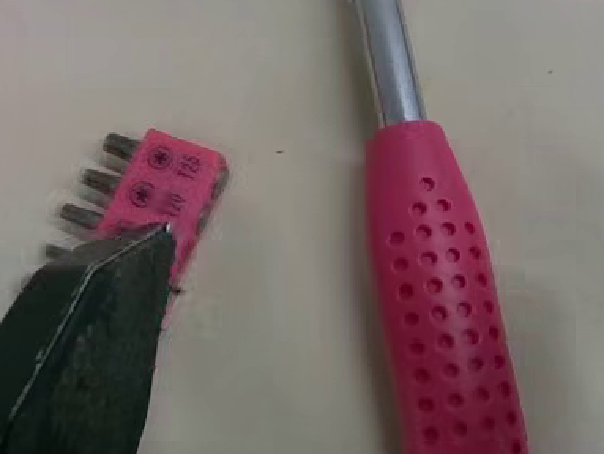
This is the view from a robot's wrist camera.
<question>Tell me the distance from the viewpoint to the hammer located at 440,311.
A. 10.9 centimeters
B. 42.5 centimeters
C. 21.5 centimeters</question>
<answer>A</answer>
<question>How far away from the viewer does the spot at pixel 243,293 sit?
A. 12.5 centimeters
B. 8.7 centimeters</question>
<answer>A</answer>
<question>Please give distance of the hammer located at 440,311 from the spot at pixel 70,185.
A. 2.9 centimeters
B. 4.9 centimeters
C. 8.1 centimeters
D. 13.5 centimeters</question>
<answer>C</answer>
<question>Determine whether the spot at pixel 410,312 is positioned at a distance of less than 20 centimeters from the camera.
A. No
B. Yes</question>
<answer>B</answer>
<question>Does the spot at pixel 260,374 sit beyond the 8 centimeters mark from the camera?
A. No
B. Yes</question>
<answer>B</answer>
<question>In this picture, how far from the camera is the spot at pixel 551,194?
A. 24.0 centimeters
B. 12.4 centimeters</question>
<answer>B</answer>
